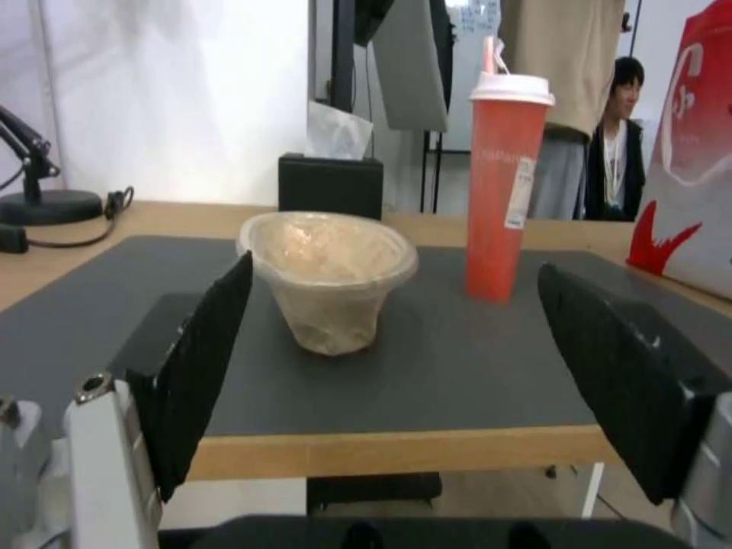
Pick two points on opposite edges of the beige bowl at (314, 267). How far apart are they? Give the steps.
Real size ~ 14.6 cm
Edges: (243, 224), (381, 308)
Apparent size = sqrt((381 - 243)**2 + (308 - 224)**2) = 162 px
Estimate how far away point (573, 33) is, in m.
1.15
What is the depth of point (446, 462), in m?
0.26
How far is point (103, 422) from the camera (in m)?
0.07
